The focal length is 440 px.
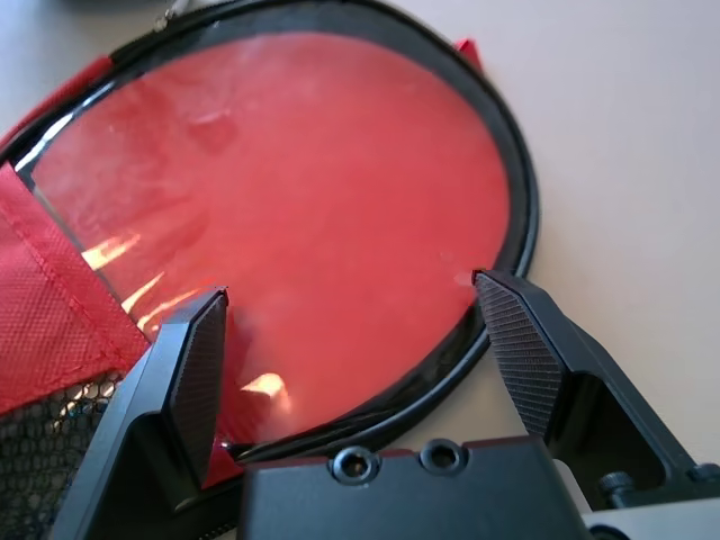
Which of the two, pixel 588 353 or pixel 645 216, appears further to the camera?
pixel 645 216

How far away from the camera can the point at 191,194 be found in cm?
13.6

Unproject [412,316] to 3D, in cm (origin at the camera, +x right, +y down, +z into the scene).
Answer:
(1.6, 1.3, 12.4)

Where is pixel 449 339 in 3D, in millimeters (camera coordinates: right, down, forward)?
(26, 19, 122)

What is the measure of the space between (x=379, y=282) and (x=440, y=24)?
0.129 meters

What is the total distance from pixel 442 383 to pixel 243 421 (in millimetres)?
52

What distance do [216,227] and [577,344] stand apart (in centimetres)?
10.0

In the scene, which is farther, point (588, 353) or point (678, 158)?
point (678, 158)

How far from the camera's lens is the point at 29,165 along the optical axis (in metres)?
0.140

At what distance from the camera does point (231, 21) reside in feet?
0.568

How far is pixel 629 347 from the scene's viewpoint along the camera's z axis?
0.137m

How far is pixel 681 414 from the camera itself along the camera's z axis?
0.428ft

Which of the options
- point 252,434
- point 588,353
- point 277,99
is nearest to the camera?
point 588,353

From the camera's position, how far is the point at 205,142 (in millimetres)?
144

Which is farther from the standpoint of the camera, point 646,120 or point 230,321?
point 646,120

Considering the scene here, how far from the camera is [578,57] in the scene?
0.178 meters

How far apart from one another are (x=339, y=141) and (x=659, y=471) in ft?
0.392

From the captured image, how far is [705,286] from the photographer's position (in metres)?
0.146

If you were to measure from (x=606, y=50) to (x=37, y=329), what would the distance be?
0.225 meters

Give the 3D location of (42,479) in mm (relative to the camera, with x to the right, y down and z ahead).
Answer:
(-78, 53, 110)

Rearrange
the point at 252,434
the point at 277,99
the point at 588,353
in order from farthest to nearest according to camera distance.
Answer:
the point at 277,99
the point at 252,434
the point at 588,353

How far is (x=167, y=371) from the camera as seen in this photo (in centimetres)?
8.1

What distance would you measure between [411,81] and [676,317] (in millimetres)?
121
